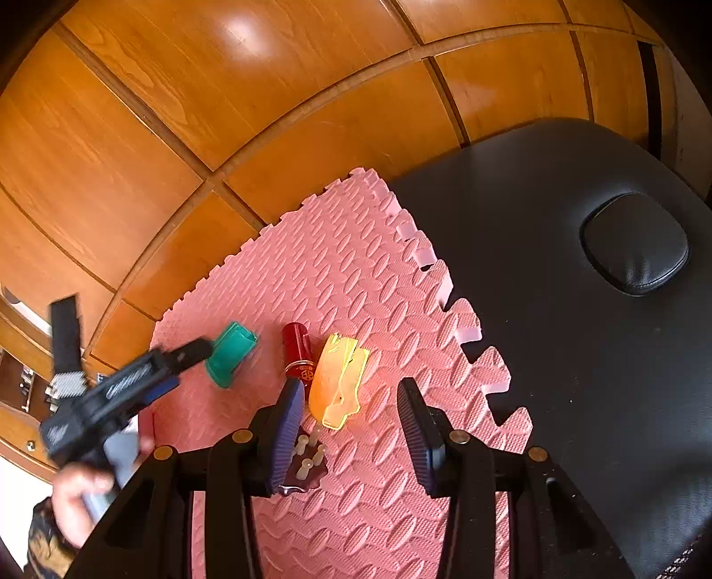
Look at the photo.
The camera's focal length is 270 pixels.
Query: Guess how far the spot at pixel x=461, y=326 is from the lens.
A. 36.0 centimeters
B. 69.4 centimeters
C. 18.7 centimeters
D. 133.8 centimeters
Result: C
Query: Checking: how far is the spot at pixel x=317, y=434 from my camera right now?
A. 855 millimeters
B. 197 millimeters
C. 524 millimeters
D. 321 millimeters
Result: B
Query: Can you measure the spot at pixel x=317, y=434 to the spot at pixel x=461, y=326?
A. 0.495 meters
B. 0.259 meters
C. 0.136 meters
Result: C
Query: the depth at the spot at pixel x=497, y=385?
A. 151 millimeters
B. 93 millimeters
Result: A
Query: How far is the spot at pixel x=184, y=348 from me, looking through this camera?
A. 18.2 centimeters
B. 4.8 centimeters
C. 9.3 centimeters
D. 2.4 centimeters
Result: A
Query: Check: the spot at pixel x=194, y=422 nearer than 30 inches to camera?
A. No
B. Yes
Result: B
